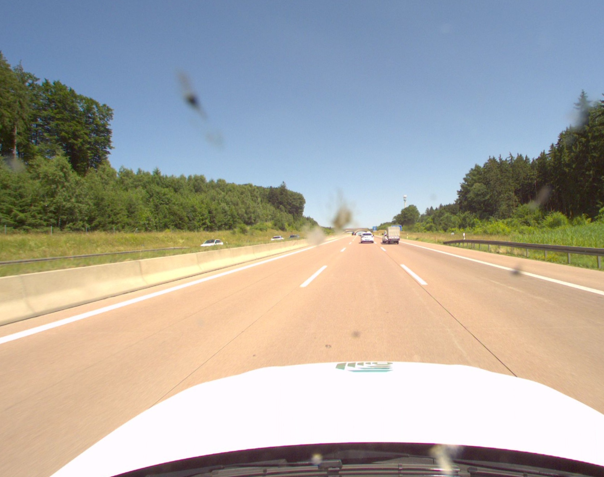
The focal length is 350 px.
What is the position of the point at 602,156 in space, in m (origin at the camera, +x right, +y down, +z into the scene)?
(55.61, -14.86, 56.14)

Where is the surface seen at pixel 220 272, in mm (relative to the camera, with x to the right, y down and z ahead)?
(-3021, 1299, 14554)

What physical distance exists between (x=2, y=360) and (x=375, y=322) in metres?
4.95

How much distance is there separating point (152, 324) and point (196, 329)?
1.10 m

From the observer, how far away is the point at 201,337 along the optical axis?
5483 millimetres

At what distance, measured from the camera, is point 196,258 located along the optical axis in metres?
14.6

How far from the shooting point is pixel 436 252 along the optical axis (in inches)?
892

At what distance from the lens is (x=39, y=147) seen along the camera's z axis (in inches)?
3463

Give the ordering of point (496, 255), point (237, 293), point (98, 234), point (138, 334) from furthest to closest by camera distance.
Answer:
point (98, 234) → point (496, 255) → point (237, 293) → point (138, 334)

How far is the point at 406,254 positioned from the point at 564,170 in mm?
67116

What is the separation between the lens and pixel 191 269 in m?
14.0

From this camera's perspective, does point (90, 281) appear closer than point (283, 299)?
No

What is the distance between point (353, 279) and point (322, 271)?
247 centimetres

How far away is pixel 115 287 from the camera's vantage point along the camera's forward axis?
10.0m

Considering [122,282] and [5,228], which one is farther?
[5,228]

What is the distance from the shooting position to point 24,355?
522cm

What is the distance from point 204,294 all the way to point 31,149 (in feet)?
319

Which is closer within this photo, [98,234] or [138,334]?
[138,334]

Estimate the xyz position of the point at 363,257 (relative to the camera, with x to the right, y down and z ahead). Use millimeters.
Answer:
(3697, 1072, 19936)

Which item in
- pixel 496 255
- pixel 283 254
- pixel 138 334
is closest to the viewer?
pixel 138 334

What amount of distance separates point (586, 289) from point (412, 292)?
4.25 m

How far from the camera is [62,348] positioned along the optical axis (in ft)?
17.6

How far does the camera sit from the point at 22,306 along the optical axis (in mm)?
7647
